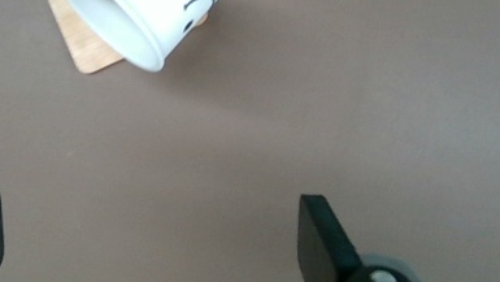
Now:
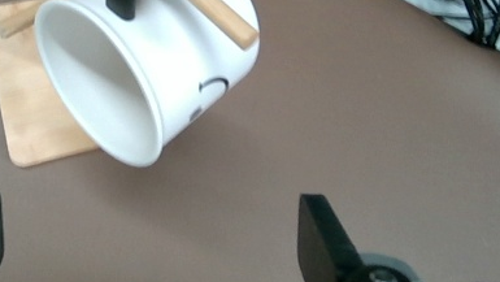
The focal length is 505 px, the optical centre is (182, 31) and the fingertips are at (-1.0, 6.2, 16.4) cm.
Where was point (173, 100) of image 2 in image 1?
[163, 23]
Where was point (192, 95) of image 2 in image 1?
[180, 14]
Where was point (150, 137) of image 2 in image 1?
[154, 52]
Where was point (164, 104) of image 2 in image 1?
[155, 29]
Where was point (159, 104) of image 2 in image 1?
[151, 30]
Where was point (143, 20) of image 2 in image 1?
out of view
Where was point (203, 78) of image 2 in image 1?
out of view
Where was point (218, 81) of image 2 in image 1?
out of view
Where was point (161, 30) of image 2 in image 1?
out of view
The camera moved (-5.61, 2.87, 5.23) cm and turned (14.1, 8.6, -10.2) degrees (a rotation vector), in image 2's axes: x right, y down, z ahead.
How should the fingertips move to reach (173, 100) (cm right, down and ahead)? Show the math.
Same point in image 1: (163, 23)
Lens distortion: small
With the camera's turn undone = (163, 23) rotated by (-14.1, -8.6, 10.2) degrees = (75, 139)
Parallax in x = 75 − 173 = -98 px
Pixels from centre = 75 − 182 = -107 px
Depth = (focal length × move right − pixels from centre × move ahead) / parallax = (505 × (-5.61) − (-107) × 5.23) / (-98) = (-2833.05 − (-559.61)) / (-98) = -2273.44 / (-98) = 23.2 cm
Right of the camera = (x − centre x) × depth / focal length = (173 − 182) × 23.2 / 505 = -0.4 cm
Down from the camera = (y − centre y) × depth / focal length = (100 − 31) × 23.2 / 505 = 3.2 cm
Offset = (right, down, depth) − fingertips = (-0.4, 3.2, 23.2) − (-1.0, 6.2, 16.4) = (0.6, -3.0, 6.8) cm
Would the fingertips close on that exact spot? no
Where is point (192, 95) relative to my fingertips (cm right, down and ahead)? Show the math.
Same point in image 1: (180, 14)
Lens distortion: small
With the camera's turn undone = (180, 14) rotated by (-14.1, -8.6, 10.2) degrees = (95, 133)
Parallax in x = 95 − 192 = -97 px
Pixels from centre = 95 − 182 = -87 px
Depth = (focal length × move right − pixels from centre × move ahead) / parallax = (505 × (-5.61) − (-87) × 5.23) / (-97) = (-2833.05 − (-455.01)) / (-97) = -2378.04 / (-97) = 24.5 cm
Right of the camera = (x − centre x) × depth / focal length = (192 − 182) × 24.5 / 505 = 0.5 cm
Down from the camera = (y − centre y) × depth / focal length = (95 − 31) × 24.5 / 505 = 3.1 cm
Offset = (right, down, depth) − fingertips = (0.5, 3.1, 24.5) − (-1.0, 6.2, 16.4) = (1.5, -3.1, 8.1) cm
Would the fingertips close on that exact spot? no
